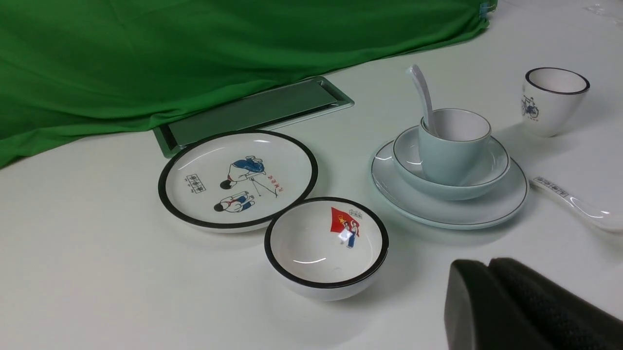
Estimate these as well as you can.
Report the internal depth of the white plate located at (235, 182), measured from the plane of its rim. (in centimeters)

1.7 centimeters.

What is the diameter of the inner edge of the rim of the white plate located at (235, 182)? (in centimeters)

17.5 centimeters.

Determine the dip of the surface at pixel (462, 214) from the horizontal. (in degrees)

2 degrees.

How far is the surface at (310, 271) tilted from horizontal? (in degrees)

30 degrees.

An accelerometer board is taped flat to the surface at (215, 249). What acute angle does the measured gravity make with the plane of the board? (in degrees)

90 degrees.

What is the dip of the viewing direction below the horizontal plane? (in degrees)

39 degrees.

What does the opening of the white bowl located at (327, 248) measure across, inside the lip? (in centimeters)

10.6 centimeters.

